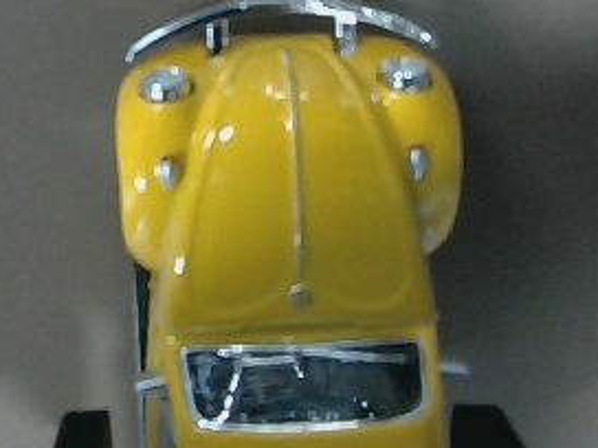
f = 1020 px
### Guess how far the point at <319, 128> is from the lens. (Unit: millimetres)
approx. 134mm

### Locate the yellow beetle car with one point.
<284, 238>

